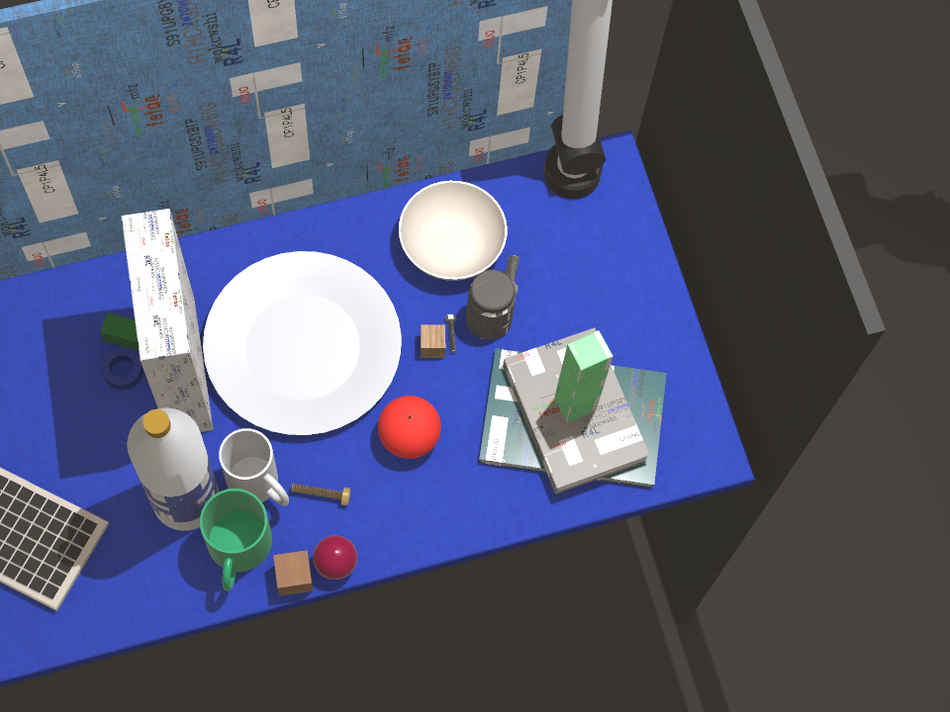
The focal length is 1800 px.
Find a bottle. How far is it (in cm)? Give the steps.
Pixel: (172, 466)
Edges: (142, 482), (207, 456)
Size in pixels = sqrt((207 - 142)^2 + (482 - 456)^2) = 70 px
Real size: about 8.3 cm
Distance = focal length * real size / size in pixels = 1800 * 8.3 / 70 = 213.4 cm
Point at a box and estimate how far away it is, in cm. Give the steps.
Pixel: (583, 376)
Edges: (561, 371), (604, 381)
Size in pixels = sqrt((604 - 561)^2 + (381 - 371)^2) = 44 px
Real size: about 5.5 cm
Distance = focal length * real size / size in pixels = 1800 * 5.5 / 44 = 225.0 cm
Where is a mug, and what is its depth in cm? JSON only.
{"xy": [249, 462], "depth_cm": 238.1}
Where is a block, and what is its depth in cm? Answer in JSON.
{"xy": [432, 341], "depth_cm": 241.7}
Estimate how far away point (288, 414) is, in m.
2.40
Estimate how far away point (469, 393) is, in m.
2.43
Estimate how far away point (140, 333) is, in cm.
213.6
